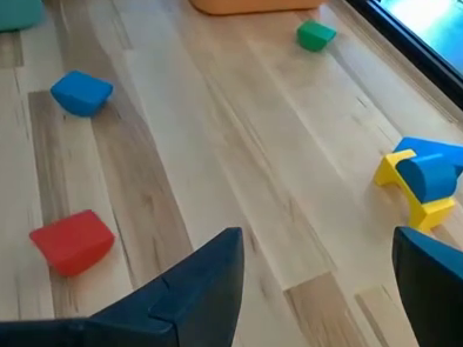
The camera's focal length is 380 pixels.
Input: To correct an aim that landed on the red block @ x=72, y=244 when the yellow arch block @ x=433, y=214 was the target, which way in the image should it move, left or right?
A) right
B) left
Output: A) right
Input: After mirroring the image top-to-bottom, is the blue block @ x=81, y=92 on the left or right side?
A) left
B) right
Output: A) left
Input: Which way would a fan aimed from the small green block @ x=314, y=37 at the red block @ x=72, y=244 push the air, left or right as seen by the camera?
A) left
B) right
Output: A) left
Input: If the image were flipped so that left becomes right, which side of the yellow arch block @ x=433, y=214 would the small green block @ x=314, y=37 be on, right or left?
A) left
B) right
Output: B) right
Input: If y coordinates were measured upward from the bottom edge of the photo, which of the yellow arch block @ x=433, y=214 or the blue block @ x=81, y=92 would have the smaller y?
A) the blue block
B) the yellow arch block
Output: B) the yellow arch block
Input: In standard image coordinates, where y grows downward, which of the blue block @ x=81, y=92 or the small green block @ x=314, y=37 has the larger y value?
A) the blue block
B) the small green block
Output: A) the blue block
